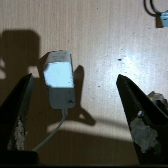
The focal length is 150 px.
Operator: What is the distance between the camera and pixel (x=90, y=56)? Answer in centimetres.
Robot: approx. 20.0 cm
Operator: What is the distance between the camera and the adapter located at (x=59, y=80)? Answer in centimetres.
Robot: approx. 15.2 cm
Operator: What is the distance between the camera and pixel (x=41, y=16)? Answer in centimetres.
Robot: approx. 19.1 cm
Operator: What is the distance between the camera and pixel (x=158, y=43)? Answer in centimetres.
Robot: approx. 20.3 cm
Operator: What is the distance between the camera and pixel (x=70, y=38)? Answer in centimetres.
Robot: approx. 19.7 cm
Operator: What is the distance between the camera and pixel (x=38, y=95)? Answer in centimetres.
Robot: approx. 20.3 cm
